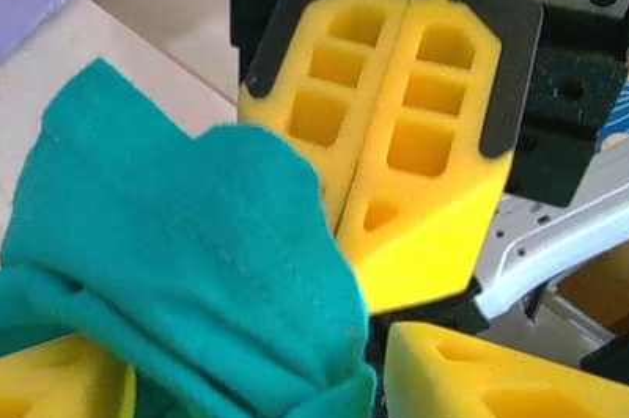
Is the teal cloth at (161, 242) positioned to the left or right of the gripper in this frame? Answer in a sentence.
The teal cloth at (161, 242) lies to the gripper's left.
